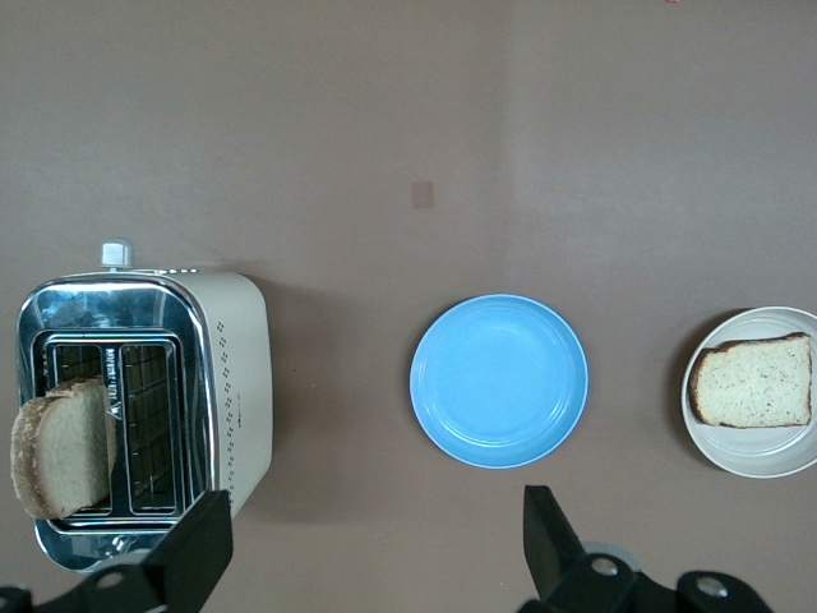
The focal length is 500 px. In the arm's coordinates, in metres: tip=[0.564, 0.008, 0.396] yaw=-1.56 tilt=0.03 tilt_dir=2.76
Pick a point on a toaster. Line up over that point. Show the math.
Toaster: at (174, 339)
Where the gripper would land: (407, 327)
Gap right in the picture ~ -0.177 m
Gap up in the picture ~ 0.019 m, ignoring height (the point only appears below the landing spot because of the viewpoint)
Picture right, in the arm's axes = (cos(yaw), sin(yaw)) = (cos(-1.56), sin(-1.56)) = (0.011, -1.000)
Picture up, in the arm's axes = (-sin(yaw), cos(yaw)) = (1.000, 0.011)
Move = gap right * picture right + gap up * picture up = -0.177 * (0.011, -1.000) + 0.019 * (1.000, 0.011) = (0.017, 0.177) m
Goal = tip + move = (0.564, 0.008) + (0.017, 0.177) = (0.581, 0.185) m
Length of the move = sqrt(0.017**2 + 0.177**2) = 0.178 m
Lined up before the move (within 0.02 m)? 0.178 >= 0.02, so no
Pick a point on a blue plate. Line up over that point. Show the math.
Blue plate: at (498, 382)
Where the gripper would land: (407, 327)
Gap right in the picture ~ 0.103 m
Gap up in the picture ~ -0.065 m
Picture right, in the arm's axes = (cos(yaw), sin(yaw)) = (cos(-1.56), sin(-1.56)) = (0.011, -1.000)
Picture up, in the arm's axes = (-sin(yaw), cos(yaw)) = (1.000, 0.011)
Move = gap right * picture right + gap up * picture up = 0.103 * (0.011, -1.000) + (-0.065) * (1.000, 0.011) = (-0.064, -0.104) m
Goal = tip + move = (0.564, 0.008) + (-0.064, -0.104) = (0.500, -0.096) m
Length of the move = sqrt((-0.064)**2 + (-0.104)**2) = 0.122 m
Lined up before the move (within 0.02 m)? 0.122 >= 0.02, so no
